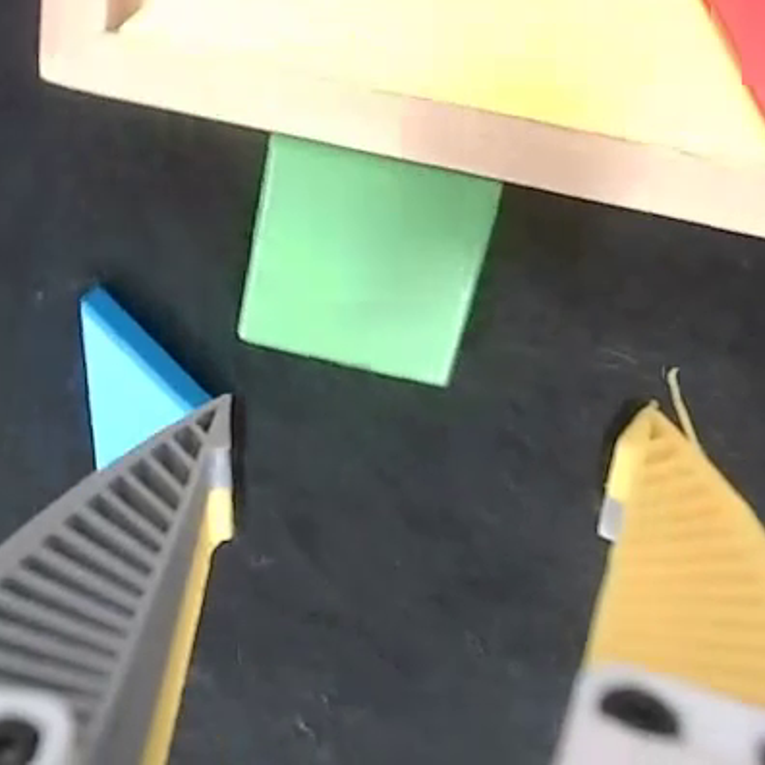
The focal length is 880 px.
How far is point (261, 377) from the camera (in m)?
0.163
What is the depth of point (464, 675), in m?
0.183
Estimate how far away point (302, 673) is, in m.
0.191
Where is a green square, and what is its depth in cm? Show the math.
Location: (368, 257)
Opposite edges: (253, 237), (474, 285)
Span in pixels = sqrt((474 - 253)^2 + (285 - 237)^2) = 226 px
True span: about 3.6 cm
Distance from the camera = focal length * true span / span in pixels = 880 * 3.6 / 226 = 14.0 cm
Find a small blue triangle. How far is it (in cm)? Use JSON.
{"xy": [140, 393], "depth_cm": 15.5}
